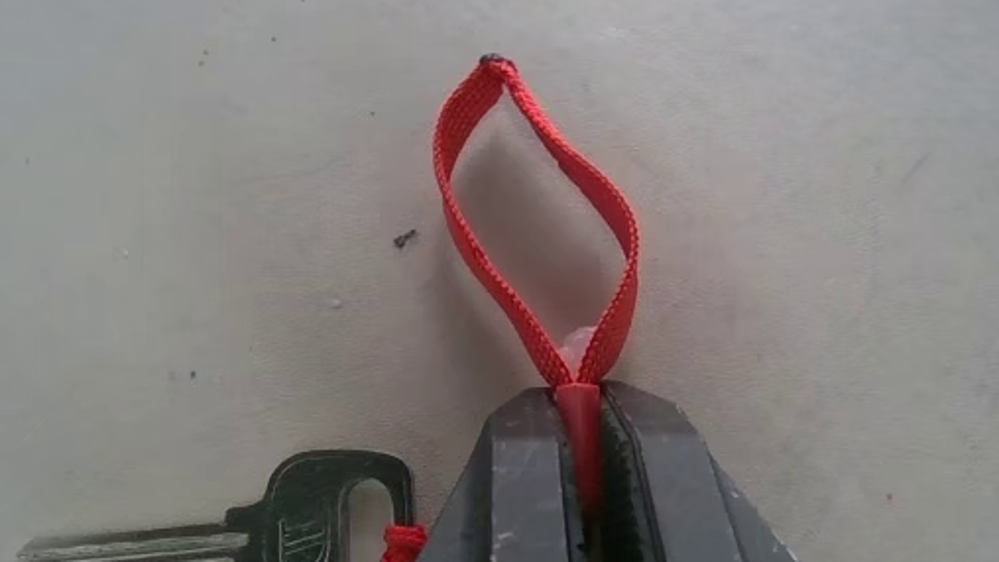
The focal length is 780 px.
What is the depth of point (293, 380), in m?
0.115
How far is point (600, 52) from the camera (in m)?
0.125
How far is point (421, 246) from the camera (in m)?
0.119
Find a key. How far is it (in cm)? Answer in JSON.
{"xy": [276, 553], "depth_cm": 10.5}
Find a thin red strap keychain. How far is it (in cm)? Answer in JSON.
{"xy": [577, 390], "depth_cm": 9.1}
